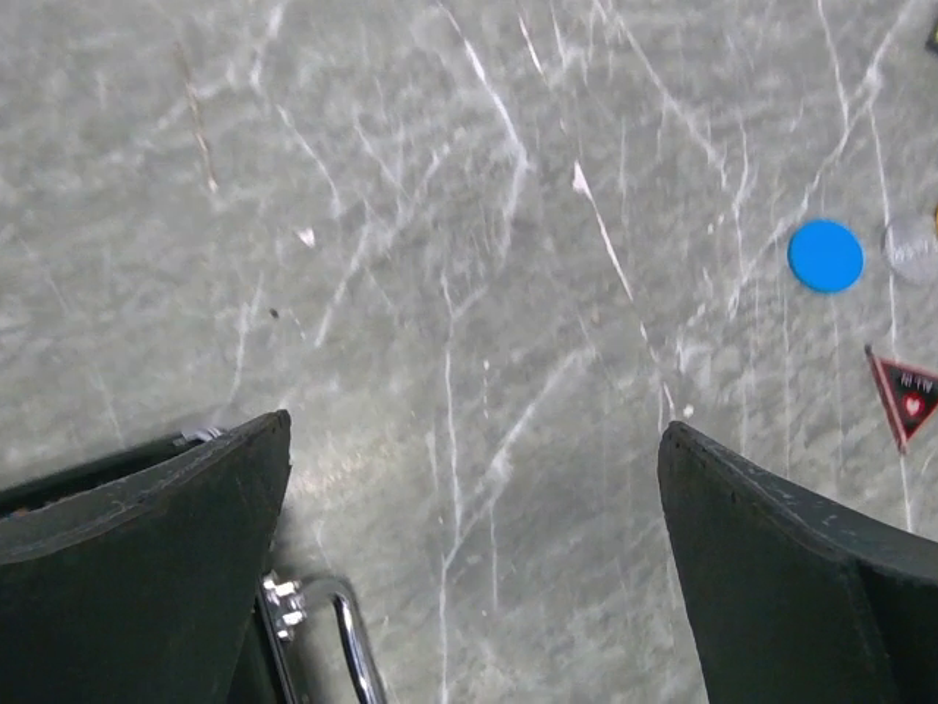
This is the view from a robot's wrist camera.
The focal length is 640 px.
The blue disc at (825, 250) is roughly 5.0 cm across.
